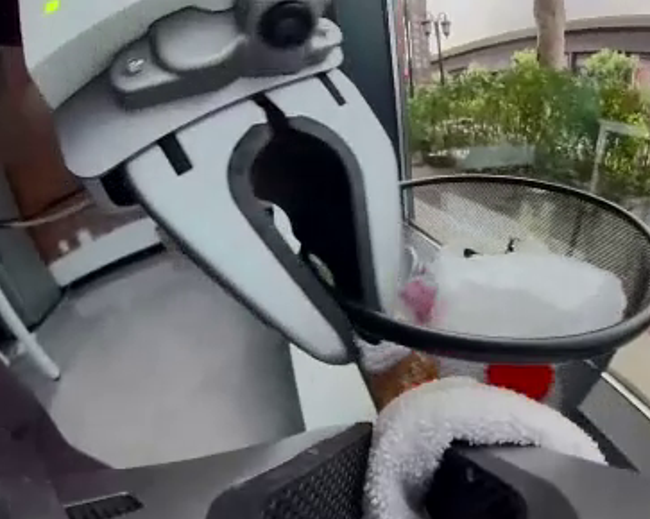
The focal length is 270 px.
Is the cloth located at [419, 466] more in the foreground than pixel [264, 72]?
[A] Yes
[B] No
[A] Yes
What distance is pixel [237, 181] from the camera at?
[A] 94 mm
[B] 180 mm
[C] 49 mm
[A] 94 mm
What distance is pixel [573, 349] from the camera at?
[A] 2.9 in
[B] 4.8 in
[A] 2.9 in
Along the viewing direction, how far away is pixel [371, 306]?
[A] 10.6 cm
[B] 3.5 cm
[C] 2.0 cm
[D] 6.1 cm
[A] 10.6 cm
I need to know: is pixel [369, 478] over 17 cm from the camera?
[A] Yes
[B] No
[B] No
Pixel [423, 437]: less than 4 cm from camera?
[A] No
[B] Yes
[A] No
